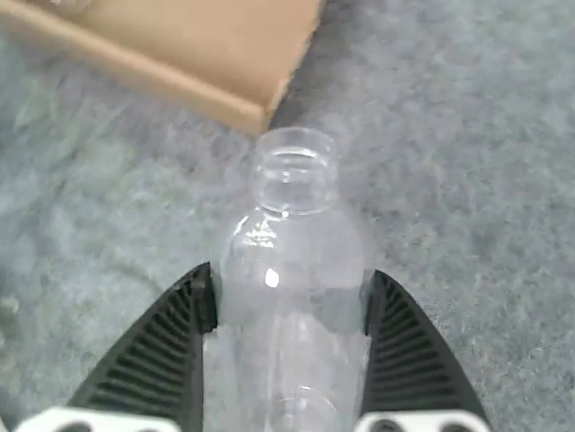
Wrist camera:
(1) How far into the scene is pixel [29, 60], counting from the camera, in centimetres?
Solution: 25.0
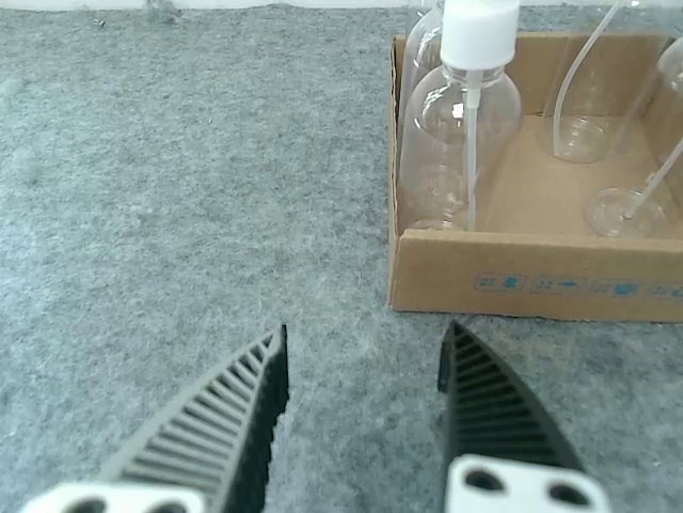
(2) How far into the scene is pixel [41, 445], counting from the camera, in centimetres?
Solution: 20.2
